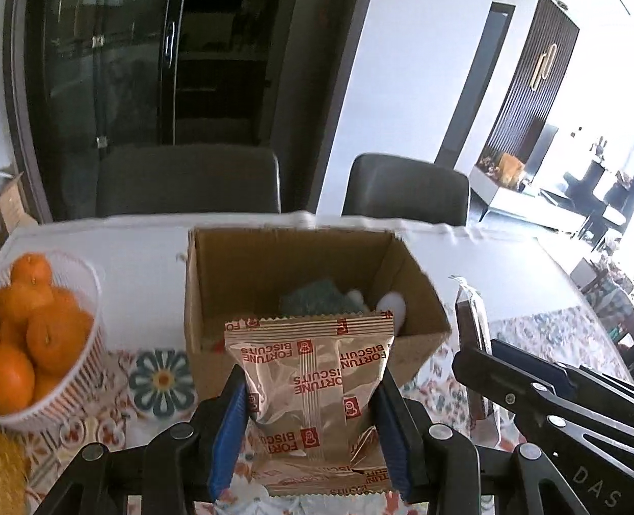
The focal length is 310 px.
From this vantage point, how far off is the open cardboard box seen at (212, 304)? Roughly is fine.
38 cm
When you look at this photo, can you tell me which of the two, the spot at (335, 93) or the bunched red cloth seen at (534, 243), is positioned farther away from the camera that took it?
I don't see a bunched red cloth.
